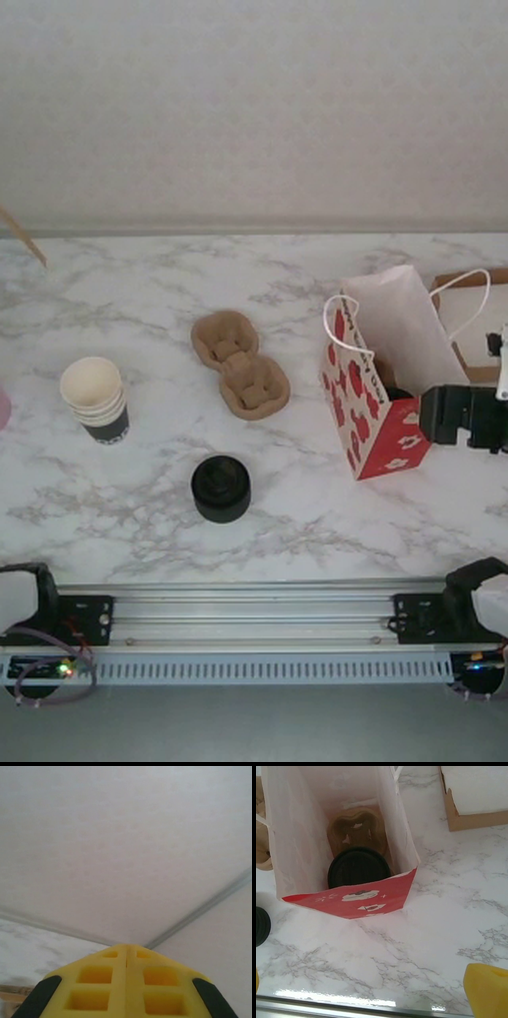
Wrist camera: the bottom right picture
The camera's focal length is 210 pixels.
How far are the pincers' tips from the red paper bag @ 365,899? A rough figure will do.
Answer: 15 cm
